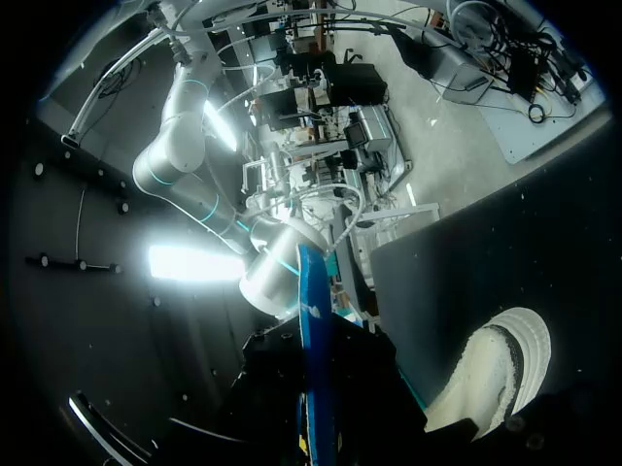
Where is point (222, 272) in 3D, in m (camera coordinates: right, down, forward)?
(-1.352, 0.499, 2.707)

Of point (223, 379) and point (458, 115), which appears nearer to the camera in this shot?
point (458, 115)

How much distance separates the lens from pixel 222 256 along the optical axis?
2698mm

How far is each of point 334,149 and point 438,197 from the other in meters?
1.079

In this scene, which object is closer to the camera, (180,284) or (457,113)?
(457,113)

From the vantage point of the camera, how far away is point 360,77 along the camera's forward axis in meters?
1.350

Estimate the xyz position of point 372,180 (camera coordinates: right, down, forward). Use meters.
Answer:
(0.695, -0.710, 2.410)

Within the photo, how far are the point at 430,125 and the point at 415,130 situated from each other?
205 millimetres

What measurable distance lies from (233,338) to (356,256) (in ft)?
9.024

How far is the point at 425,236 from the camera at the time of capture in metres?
0.282

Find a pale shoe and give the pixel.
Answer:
[492, 374]

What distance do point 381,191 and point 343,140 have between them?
73.0 cm

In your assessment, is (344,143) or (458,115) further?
(344,143)

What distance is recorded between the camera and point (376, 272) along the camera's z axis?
640 millimetres

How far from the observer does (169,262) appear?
1693mm

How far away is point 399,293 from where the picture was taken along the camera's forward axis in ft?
1.424

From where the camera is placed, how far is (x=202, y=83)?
13.55 inches

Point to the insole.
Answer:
(317, 368)

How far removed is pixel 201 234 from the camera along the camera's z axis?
2.673 m
